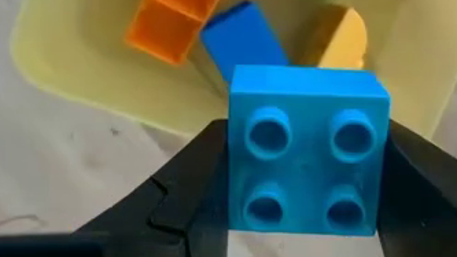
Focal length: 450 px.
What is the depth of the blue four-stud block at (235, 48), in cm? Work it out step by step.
Actual span ≈ 3.2 cm
Edge pixels: (214, 60), (270, 29)
Span in the image = √((270 - 214)² + (60 - 29)²) = 64 px
Distance from the camera = focal length · actual span / span in the image = 450 · 3.2 / 64 = 22.5 cm
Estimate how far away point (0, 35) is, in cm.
23.2
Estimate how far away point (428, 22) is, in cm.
27.3
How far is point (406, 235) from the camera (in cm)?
7.8
